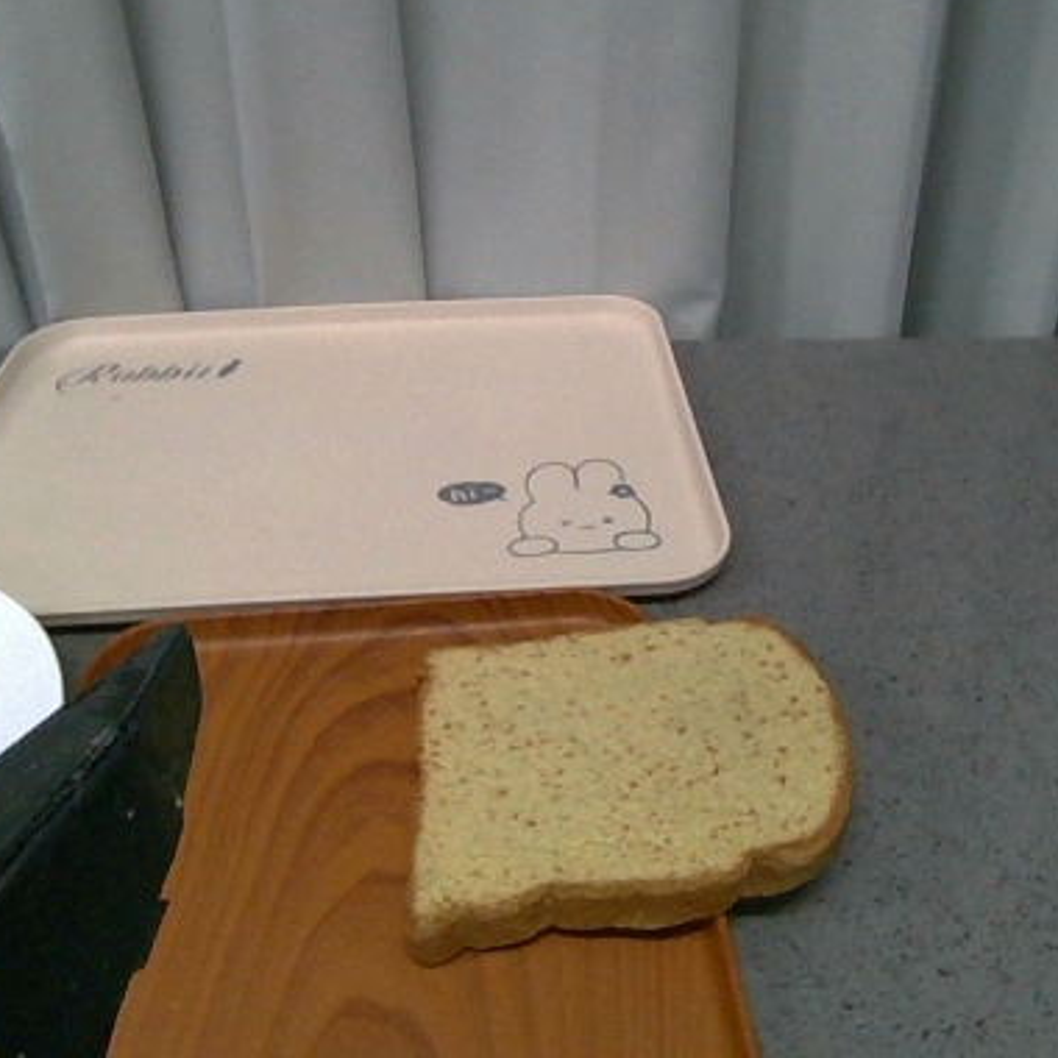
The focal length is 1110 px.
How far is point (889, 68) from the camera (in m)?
0.60
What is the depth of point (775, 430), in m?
0.58
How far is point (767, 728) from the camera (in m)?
0.36
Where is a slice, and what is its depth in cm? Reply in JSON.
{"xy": [619, 780], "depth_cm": 35.4}
